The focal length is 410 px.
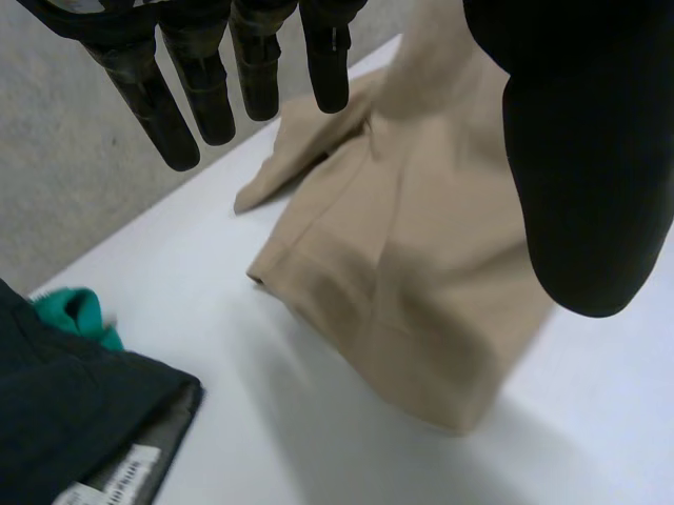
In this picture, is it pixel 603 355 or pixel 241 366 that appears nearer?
pixel 603 355

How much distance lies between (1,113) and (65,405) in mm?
454

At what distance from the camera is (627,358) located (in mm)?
177

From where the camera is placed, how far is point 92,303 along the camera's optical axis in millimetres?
348

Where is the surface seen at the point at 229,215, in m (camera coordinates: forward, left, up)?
(0.454, 0.120, 0.045)

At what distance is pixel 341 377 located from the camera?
224 mm

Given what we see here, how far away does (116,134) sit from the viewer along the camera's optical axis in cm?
56.5

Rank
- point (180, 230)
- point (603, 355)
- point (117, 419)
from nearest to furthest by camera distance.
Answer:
point (603, 355), point (117, 419), point (180, 230)

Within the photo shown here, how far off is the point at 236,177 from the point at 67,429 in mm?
379

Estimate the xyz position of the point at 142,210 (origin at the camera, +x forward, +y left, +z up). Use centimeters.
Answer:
(61.4, 29.1, 6.7)

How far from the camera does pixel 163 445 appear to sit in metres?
0.225

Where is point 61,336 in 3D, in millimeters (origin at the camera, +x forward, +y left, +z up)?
(317, 214, -62)

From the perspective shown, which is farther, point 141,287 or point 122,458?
point 141,287

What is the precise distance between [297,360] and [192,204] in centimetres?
36.2

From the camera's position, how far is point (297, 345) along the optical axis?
25.5cm

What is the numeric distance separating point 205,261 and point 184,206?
0.186m

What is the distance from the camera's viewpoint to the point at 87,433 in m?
0.220

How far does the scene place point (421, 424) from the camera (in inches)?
7.39

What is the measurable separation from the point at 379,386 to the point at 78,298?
275 millimetres

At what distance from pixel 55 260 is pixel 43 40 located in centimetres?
28.3

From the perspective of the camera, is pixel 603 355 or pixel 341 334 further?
pixel 341 334

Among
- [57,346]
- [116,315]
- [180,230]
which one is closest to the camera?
[57,346]

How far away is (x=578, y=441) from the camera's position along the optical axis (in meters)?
0.160
